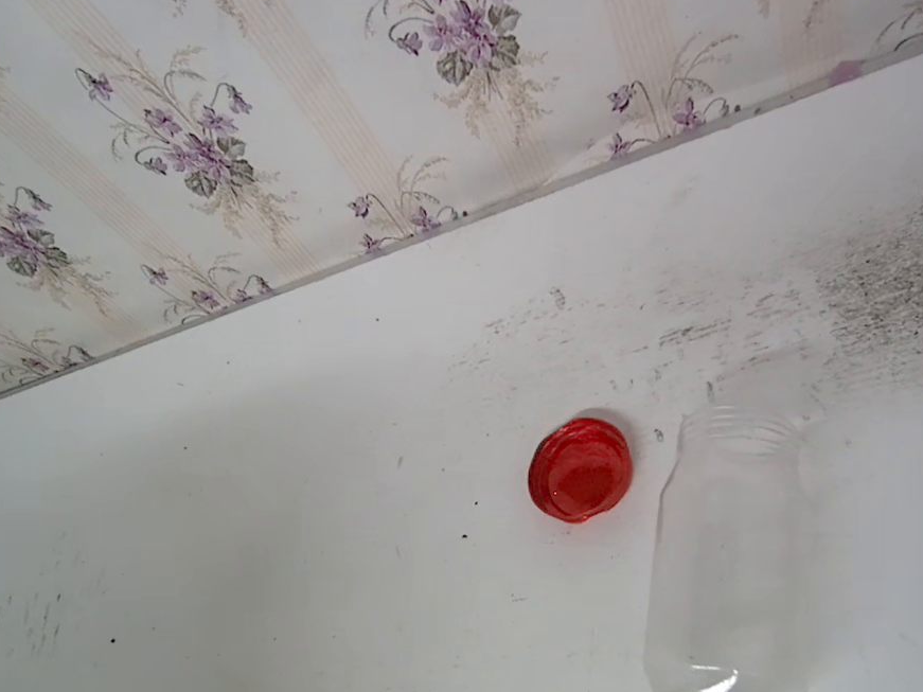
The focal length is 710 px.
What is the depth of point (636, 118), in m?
0.556
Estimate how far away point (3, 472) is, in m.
0.706
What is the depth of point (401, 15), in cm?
49.4
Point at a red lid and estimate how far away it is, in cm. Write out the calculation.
Location: (581, 469)
Endpoints: (531, 494), (627, 446)
Span in the image = √((627 - 531)² + (494 - 446)²) = 107 px
True span ≈ 6.5 cm
Distance from the camera = focal length · true span / span in the image = 710 · 6.5 / 107 = 43.1 cm
